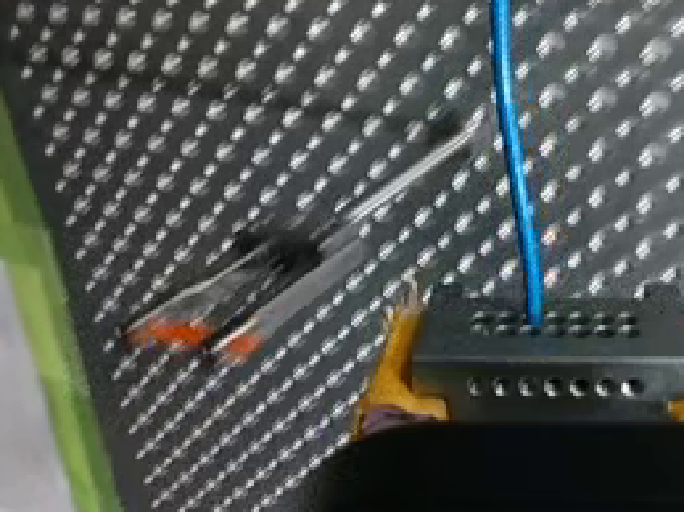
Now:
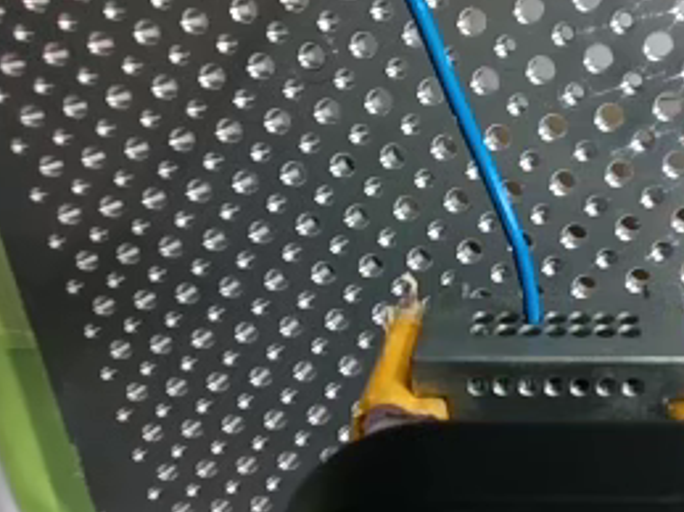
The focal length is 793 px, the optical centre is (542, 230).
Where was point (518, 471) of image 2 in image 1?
on the gripper
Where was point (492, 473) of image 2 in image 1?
on the gripper
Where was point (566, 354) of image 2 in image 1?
moved
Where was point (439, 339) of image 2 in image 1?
on the gripper
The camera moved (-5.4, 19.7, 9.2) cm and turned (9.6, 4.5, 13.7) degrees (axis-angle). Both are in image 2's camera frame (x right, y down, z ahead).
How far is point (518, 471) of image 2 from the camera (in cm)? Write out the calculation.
In image 1: it moves with the camera, so can't triangulate
Estimated depth ≈ 8.1 cm
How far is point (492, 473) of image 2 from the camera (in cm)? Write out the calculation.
In image 1: it moves with the camera, so can't triangulate
Estimated depth ≈ 8.1 cm
